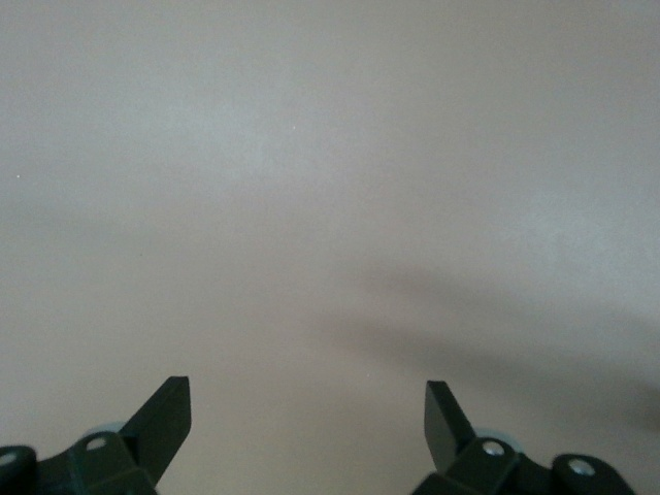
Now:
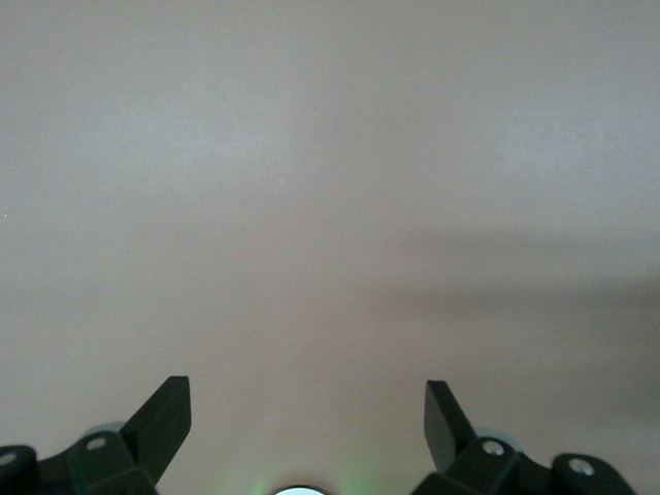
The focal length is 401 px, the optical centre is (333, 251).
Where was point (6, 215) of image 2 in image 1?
[22, 177]
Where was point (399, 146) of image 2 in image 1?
[473, 227]
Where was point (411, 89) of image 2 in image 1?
[505, 169]
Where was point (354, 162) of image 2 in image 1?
[419, 229]
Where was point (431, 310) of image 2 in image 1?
hidden
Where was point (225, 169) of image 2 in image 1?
[275, 197]
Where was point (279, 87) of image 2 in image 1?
[362, 126]
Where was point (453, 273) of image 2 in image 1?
[492, 380]
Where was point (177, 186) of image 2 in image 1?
[218, 199]
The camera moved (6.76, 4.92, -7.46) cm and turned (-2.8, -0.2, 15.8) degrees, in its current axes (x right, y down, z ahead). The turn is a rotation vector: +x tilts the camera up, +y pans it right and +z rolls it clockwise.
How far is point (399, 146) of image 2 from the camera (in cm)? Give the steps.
In image 1: (473, 227)
Lens distortion: small
Without the rotation = (473, 227) rotated by (2.8, 0.2, -15.8) degrees = (461, 170)
Shift in x = 461 - 399 = 62 px
Pixels from centre = 461 - 333 = 128 px
Depth = (focal length · move right - pixels from centre · move ahead) / shift = (401 · 6.76 - 128 · (-7.46)) / 62 = (2710.76 - (-954.88)) / 62 = 3665.64 / 62 = 59.1 cm
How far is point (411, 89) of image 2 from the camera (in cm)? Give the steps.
In image 1: (505, 169)
Lens distortion: small
Without the rotation = (505, 169) rotated by (2.8, 0.2, -15.8) degrees = (477, 104)
Shift in x = 477 - 411 = 66 px
Pixels from centre = 477 - 333 = 144 px
Depth = (focal length · move right - pixels from centre · move ahead) / shift = (401 · 6.76 - 144 · (-7.46)) / 66 = (2710.76 - (-1074.24)) / 66 = 3785 / 66 = 57.3 cm
